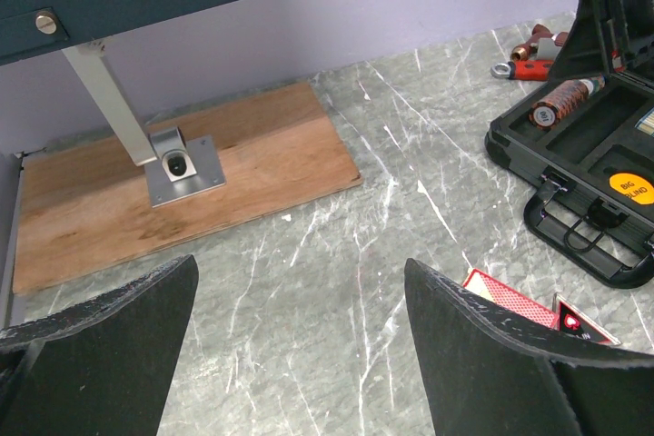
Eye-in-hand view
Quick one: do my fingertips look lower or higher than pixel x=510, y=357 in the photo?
In the photo, the fingertips appear higher than pixel x=510, y=357.
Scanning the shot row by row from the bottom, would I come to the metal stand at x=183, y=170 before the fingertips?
No.
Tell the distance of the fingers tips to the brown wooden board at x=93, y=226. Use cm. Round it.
44 cm from the fingertips.
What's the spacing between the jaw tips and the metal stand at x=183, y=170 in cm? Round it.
About 39 cm straight-line.
